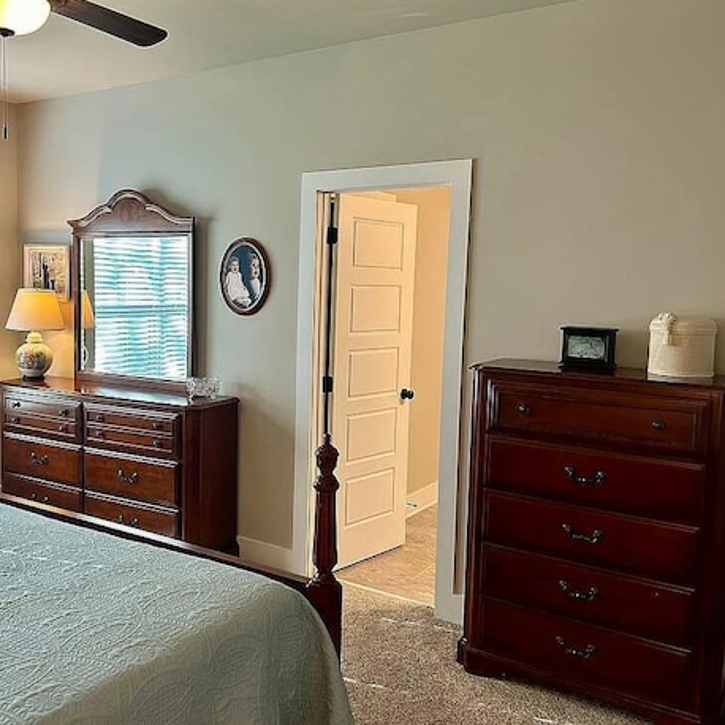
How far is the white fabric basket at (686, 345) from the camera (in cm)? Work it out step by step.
Edge pixels: (647, 346), (716, 346)
Physical size ≈ 24.0 cm
Apparent size = 716 − 647 = 69 px
Focal length ≈ 760 px
Depth = focal length × physical size ÷ apparent size = 760 × 24.0 ÷ 69 = 264.3 cm
